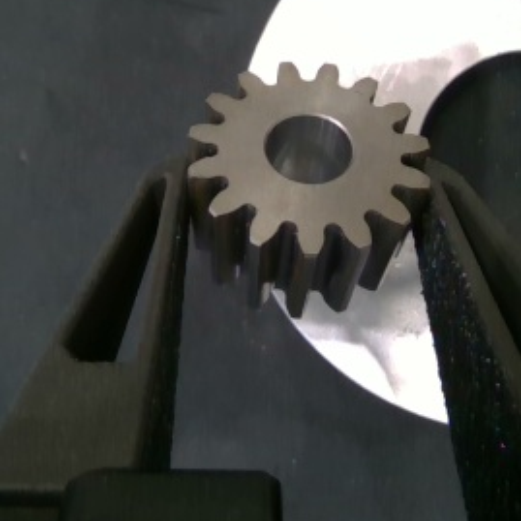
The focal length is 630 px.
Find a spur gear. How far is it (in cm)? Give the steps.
Pixel: (295, 194)
Endpoints: (191, 195), (427, 184)
Size in pixels = sqrt((427 - 191)^2 + (195 - 184)^2) = 236 px
Real size ≈ 4.1 cm
Distance = focal length * real size / size in pixels = 630 * 4.1 / 236 = 10.9 cm
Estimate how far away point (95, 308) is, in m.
0.09
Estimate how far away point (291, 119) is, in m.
0.12
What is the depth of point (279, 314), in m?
0.17
